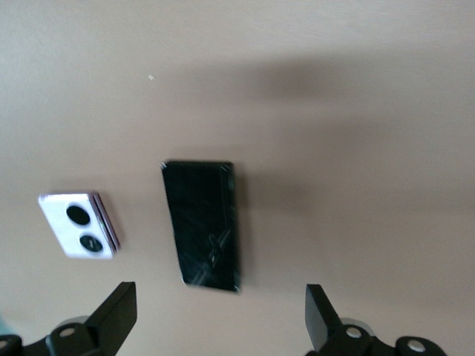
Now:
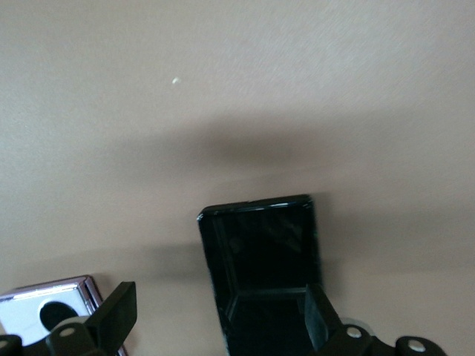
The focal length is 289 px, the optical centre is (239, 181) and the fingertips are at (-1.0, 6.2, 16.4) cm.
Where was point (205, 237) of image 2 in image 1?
[166, 183]
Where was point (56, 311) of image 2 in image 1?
[76, 212]
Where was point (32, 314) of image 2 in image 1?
[62, 211]
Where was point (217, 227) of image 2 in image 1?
[173, 176]
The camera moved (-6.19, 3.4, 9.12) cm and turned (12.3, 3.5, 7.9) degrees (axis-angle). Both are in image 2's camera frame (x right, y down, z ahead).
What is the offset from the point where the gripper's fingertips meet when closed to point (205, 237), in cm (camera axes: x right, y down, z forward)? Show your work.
Match in image 1: (166, 183)
Lens distortion: small
Without the rotation = (166, 183) rotated by (-12.3, -3.5, -7.9) degrees = (150, 258)
Shift in x = 150 - 205 = -55 px
Pixels from centre = 150 - 239 = -89 px
Depth = (focal length * move right - pixels from centre * move ahead) / shift = (289 * (-6.19) - (-89) * 9.12) / (-55) = (-1788.91 - (-811.68)) / (-55) = -977.23 / (-55) = 17.8 cm
Right of the camera = (x - centre x) * depth / focal length = (205 - 239) * 17.8 / 289 = -2.1 cm
Down from the camera = (y - centre y) * depth / focal length = (237 - 181) * 17.8 / 289 = 3.4 cm
Offset = (right, down, depth) - fingertips = (-2.1, 3.4, 17.8) - (-1.0, 6.2, 16.4) = (-1.1, -2.8, 1.4) cm
Between the fingers? no
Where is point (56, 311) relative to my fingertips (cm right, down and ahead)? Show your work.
Match in image 1: (76, 212)
Lens distortion: small
Without the rotation = (76, 212) rotated by (-12.3, -3.5, -7.9) degrees = (52, 306)
Shift in y = 306 - 311 = -5 px, too small to triangulate
Depth by eye ≈ 20.4 cm
Right of the camera ≈ -13.2 cm
Down from the camera ≈ 9.4 cm
Offset = (right, down, depth) - fingertips = (-13.2, 9.4, 20.4) - (-1.0, 6.2, 16.4) = (-12.2, 3.2, 4.0) cm
Between the fingers? no
